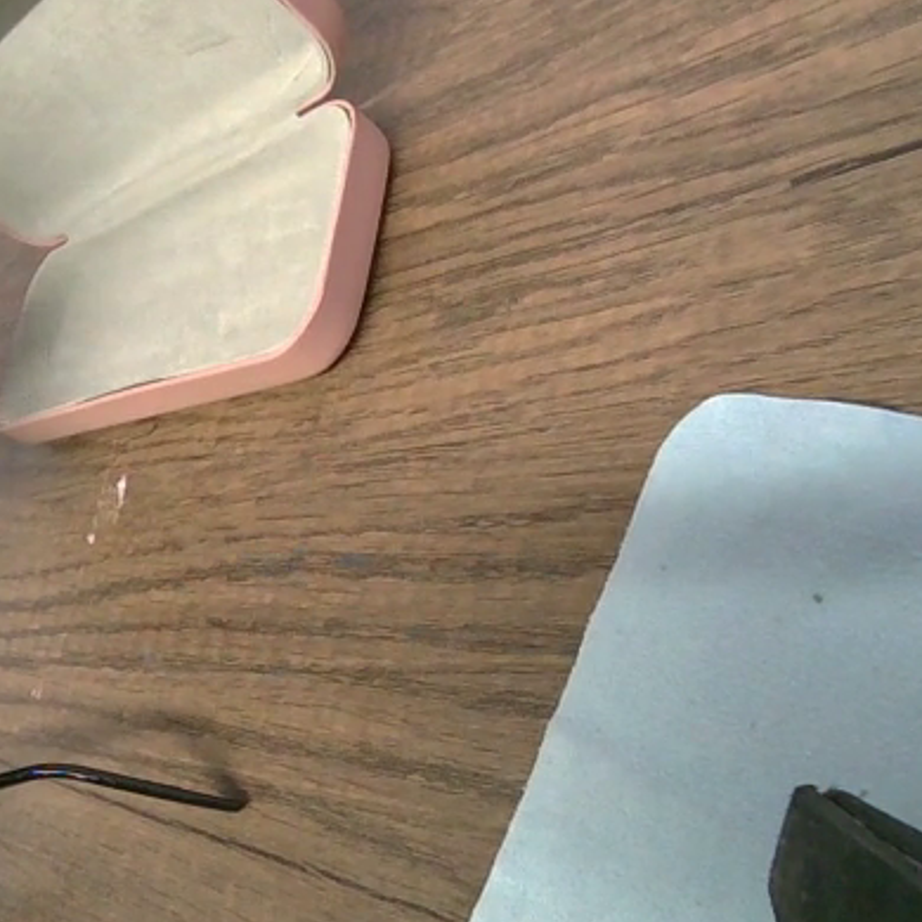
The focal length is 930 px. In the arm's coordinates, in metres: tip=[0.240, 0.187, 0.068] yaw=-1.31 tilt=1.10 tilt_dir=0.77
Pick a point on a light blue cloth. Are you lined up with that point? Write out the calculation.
Light blue cloth: pixel (856, 596)
Spot straight below the gripper: (635, 881)
Offset right in the image ≈ 0.038 m
Offset up in the image ≈ 0.033 m
Image right, in the arm's axes = (cos(yaw), sin(yaw)) = (cos(-1.31), sin(-1.31)) = (0.258, -0.966)
Image up, in the arm's axes = (-sin(yaw), cos(yaw)) = (0.966, 0.258)
Move = offset right × image right + offset up × image up = 0.038 × (0.258, -0.966) + 0.033 × (0.966, 0.258) = (0.042, -0.028) m
New position = tip + move = (0.240, 0.187) + (0.042, -0.028) = (0.282, 0.159) m
Length of the move = √(0.042² + (-0.028)²) = 0.050 m
Lined up (within 0.02 m)? 0.050 ≥ 0.02, so no
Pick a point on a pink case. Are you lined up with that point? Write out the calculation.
Pink case: pixel (62, 339)
Spot straight below the gripper: (635, 881)
Offset right in the image ≈ -0.184 m
Offset up in the image ≈ 0.184 m
Image right, in the arm's axes = (cos(yaw), sin(yaw)) = (cos(-1.31), sin(-1.31)) = (0.258, -0.966)
Image up, in the arm's axes = (-sin(yaw), cos(yaw)) = (0.966, 0.258)
Move = offset right × image right + offset up × image up = -0.184 × (0.258, -0.966) + 0.184 × (0.966, 0.258) = (0.130, 0.225) m
New position = tip + move = (0.240, 0.187) + (0.130, 0.225) = (0.370, 0.412) m
Length of the move = √(0.130² + 0.225²) = 0.260 m
Lined up (within 0.02 m)? 0.260 ≥ 0.02, so no
